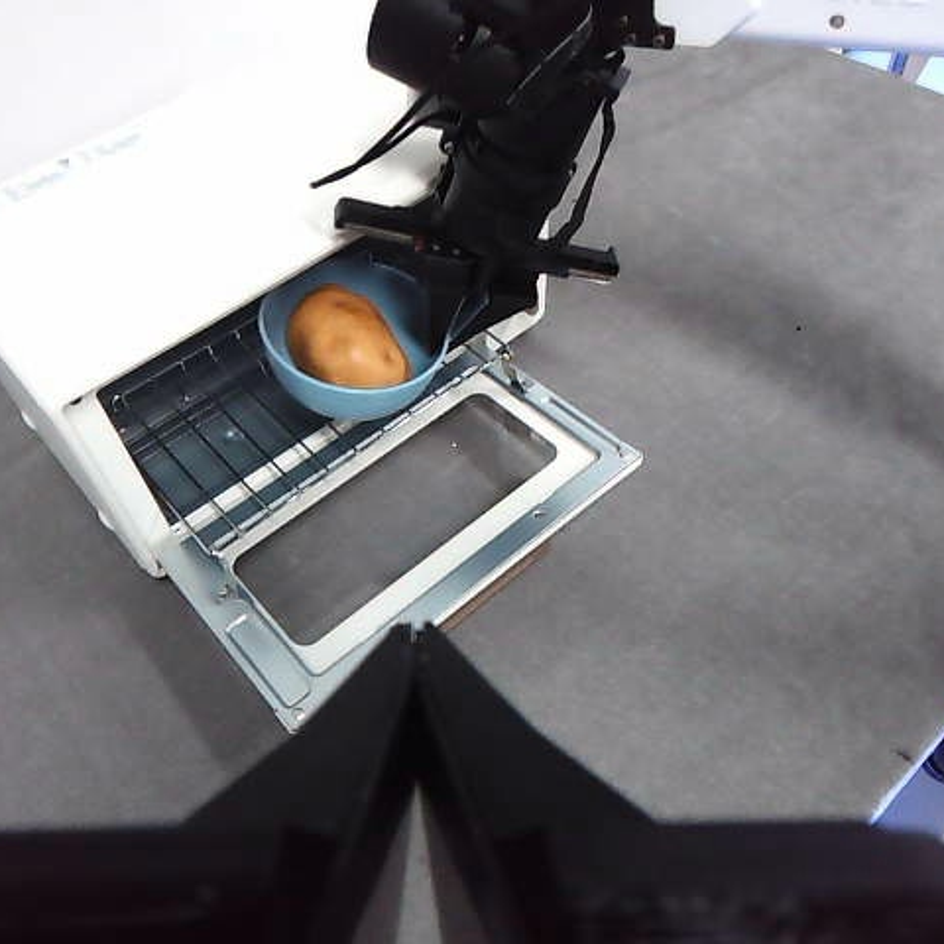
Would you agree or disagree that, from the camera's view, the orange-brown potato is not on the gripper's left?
disagree
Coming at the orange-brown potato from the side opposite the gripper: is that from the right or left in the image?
left
